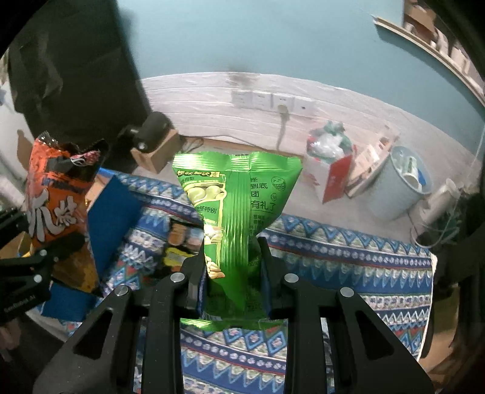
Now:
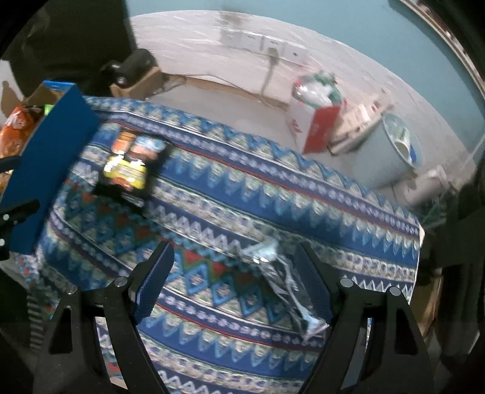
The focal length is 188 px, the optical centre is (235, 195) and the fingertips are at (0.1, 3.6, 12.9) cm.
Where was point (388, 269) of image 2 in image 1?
[405, 301]
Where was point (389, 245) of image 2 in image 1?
[405, 281]
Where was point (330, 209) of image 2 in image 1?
[354, 267]
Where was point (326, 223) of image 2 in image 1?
[352, 279]
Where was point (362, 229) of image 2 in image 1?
[381, 276]
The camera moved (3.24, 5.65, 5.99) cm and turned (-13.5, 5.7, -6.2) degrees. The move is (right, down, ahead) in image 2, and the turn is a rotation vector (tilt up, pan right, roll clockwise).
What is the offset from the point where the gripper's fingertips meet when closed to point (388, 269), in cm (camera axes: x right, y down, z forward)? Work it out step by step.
Match in image 1: (405, 301)
Lens distortion: too large to triangulate
Estimated depth ≈ 20.3 cm
Right of the camera ≈ 24.1 cm
Down from the camera ≈ 11.6 cm
Offset = (right, down, depth) − fingertips = (24.1, 11.6, 20.3) − (0.1, 3.6, 12.9) = (24.0, 8.0, 7.4) cm
Between the fingers? no
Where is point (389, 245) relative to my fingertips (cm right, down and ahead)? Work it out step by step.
Match in image 1: (405, 281)
Lens distortion: too large to triangulate
Estimated depth ≈ 21.7 cm
Right of the camera ≈ 24.8 cm
Down from the camera ≈ 7.9 cm
Offset = (right, down, depth) − fingertips = (24.8, 7.9, 21.7) − (0.1, 3.6, 12.9) = (24.7, 4.3, 8.8) cm
Between the fingers? no
